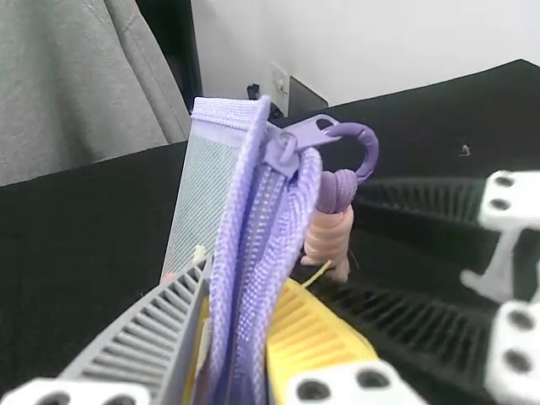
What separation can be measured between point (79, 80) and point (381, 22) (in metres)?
0.85

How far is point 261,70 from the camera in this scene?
1.83 m

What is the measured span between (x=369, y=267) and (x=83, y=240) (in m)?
0.30

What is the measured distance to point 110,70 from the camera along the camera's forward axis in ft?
1.88

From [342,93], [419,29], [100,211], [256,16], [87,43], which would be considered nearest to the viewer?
[100,211]

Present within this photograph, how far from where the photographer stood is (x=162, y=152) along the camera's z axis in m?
0.57

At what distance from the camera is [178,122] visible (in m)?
0.64

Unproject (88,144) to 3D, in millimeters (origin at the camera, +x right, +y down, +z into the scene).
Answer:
(-270, -84, 606)

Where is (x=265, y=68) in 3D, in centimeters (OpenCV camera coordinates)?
(2.5, -60.6, 179.9)

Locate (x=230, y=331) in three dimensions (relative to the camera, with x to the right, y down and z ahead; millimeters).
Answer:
(-8, 36, 104)

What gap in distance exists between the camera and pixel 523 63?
803mm

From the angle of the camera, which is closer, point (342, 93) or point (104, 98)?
point (104, 98)

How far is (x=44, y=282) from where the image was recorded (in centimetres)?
37.3

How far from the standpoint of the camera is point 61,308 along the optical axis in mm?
347

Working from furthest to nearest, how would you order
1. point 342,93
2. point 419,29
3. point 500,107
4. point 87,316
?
1. point 342,93
2. point 419,29
3. point 500,107
4. point 87,316

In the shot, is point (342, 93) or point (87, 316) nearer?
point (87, 316)

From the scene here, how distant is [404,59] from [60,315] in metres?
1.01

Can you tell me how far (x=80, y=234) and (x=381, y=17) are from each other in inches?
39.08

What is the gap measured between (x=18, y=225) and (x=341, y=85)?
112.5cm

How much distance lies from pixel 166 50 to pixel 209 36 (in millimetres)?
282

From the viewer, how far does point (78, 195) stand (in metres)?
0.49

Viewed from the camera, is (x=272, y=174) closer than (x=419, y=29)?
Yes

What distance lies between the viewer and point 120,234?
0.43 meters
